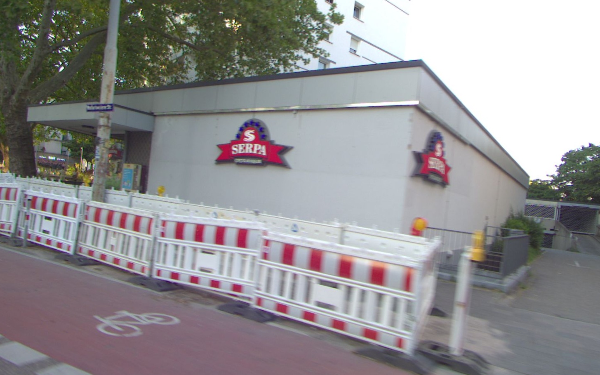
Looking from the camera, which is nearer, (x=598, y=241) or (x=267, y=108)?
(x=267, y=108)

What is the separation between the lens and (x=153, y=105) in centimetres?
1391

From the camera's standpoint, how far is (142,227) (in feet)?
21.5

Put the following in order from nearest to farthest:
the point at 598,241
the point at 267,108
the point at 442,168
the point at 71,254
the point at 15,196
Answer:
1. the point at 71,254
2. the point at 15,196
3. the point at 442,168
4. the point at 267,108
5. the point at 598,241

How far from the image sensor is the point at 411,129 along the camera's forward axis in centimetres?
873

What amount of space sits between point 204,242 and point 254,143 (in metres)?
5.53

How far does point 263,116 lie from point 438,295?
6.39m

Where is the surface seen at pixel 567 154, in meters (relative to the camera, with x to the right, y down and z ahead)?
(41.98, -4.97, 62.83)

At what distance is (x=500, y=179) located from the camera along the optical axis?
711 inches

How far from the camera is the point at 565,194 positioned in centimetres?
6794

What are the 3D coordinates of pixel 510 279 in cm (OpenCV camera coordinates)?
(480, 202, 903)

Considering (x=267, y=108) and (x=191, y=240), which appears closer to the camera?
(x=191, y=240)

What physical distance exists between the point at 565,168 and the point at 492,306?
67.5 metres

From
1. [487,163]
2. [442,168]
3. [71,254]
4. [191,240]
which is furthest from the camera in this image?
[487,163]

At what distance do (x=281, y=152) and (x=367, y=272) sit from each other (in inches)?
255

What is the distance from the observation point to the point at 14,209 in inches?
337

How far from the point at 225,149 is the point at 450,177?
6.38 meters

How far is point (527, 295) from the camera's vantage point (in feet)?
27.4

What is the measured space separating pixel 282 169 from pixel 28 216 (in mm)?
5564

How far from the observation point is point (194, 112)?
41.5ft

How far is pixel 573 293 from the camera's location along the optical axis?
31.7ft

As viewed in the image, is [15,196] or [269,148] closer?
[15,196]

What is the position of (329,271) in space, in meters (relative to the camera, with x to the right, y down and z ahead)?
(0.35, 0.94, 4.71)
